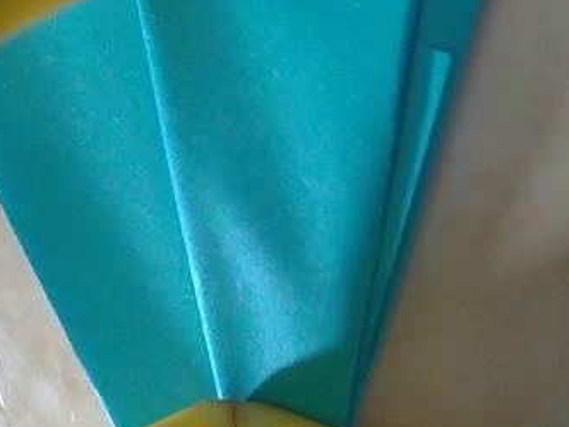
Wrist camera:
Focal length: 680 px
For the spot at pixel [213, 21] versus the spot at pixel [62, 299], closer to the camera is the spot at pixel [213, 21].
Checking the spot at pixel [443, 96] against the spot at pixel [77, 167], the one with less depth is the spot at pixel [443, 96].
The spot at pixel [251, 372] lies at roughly 91 millimetres from the camera.
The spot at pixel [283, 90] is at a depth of 79 millimetres.
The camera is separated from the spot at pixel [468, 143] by 72 millimetres.
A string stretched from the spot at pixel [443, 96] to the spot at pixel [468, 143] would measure 6 millimetres.
